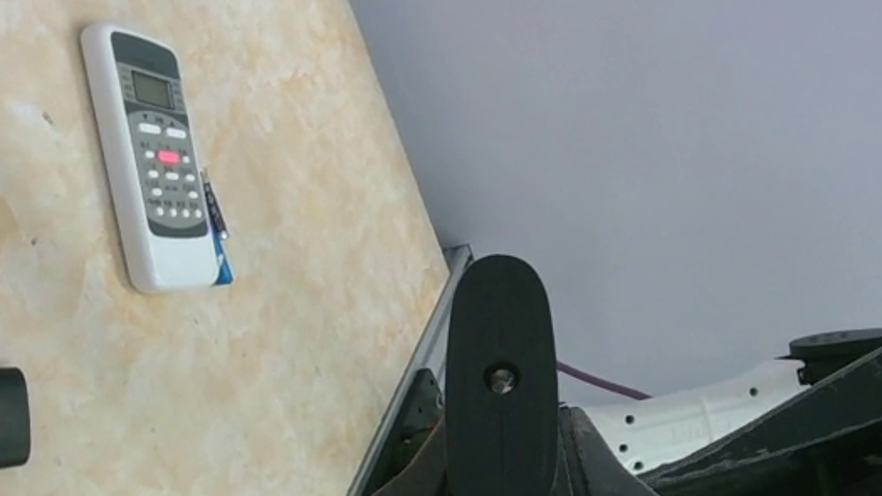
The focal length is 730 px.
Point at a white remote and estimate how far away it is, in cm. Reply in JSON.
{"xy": [131, 64], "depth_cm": 36.0}
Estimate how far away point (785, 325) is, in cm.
82.9
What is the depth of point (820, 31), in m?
0.647
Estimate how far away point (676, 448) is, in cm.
54.5
